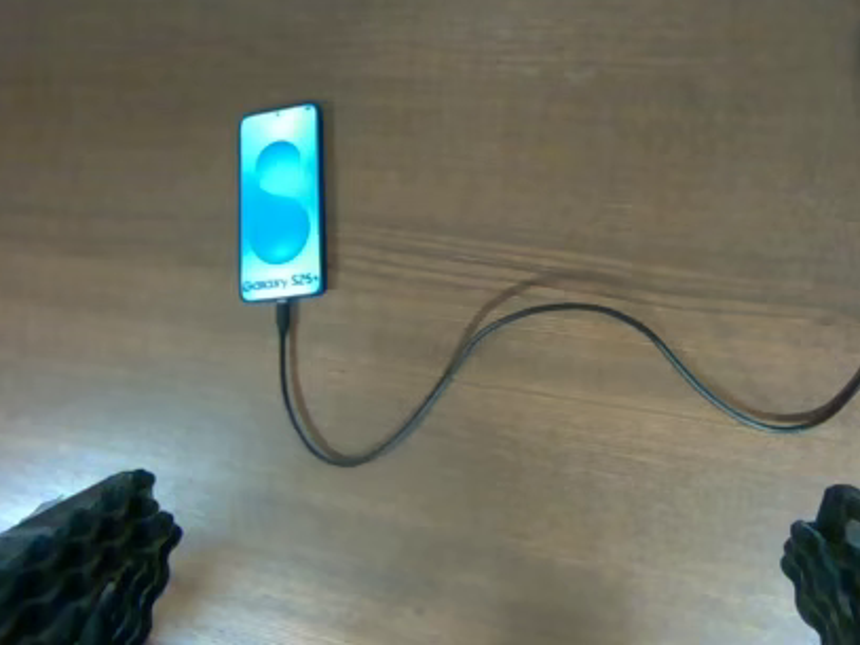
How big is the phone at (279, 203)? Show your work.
Physical span ≈ 15.9 cm
Endpoints: (278, 109), (282, 299)
Span in the image = √((282 - 278)² + (299 - 109)²) = 190 px
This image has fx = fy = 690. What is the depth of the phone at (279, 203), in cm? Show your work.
Depth = focal length · physical span / span in the image = 690 · 15.9 / 190 = 57.7 cm
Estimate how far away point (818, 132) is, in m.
0.465
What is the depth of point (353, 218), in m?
0.544
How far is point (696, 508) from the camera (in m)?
0.445
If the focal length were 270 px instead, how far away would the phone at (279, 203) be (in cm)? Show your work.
Depth = focal length · physical span / span in the image = 270 · 15.9 / 190 = 22.6 cm
